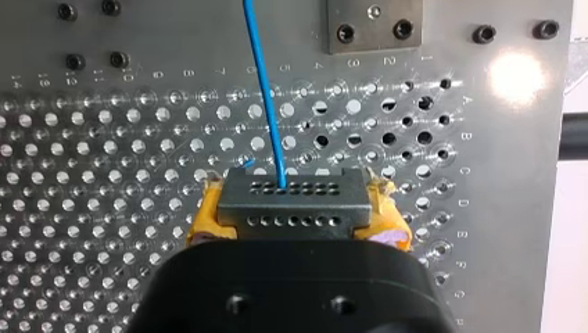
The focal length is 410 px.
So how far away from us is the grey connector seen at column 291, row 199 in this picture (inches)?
4.7 in
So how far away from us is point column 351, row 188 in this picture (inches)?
4.9 in
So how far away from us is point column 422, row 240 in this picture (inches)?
10.4 in
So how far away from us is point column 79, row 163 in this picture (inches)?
11.3 in
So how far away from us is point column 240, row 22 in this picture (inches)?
9.7 in
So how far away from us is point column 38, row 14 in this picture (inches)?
10.4 in
